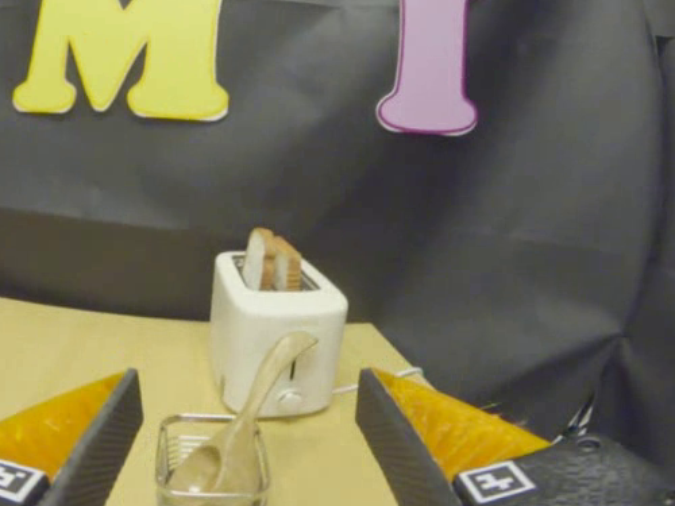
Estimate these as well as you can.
Operator: Let me know the depth of the surface at [34, 208]. [centimeters]
Robot: Depth: 57.4cm.
Operator: Give me the depth of the surface at [176, 91]. [centimeters]
Robot: Maybe 56.4cm.
Operator: From the camera, how far is the surface at [195, 7] (centimeters)?
Robot: Roughly 53.6cm.
Operator: How far off is the surface at [357, 319] from whoever took this picture (centimeters)?
Robot: About 75.2cm.
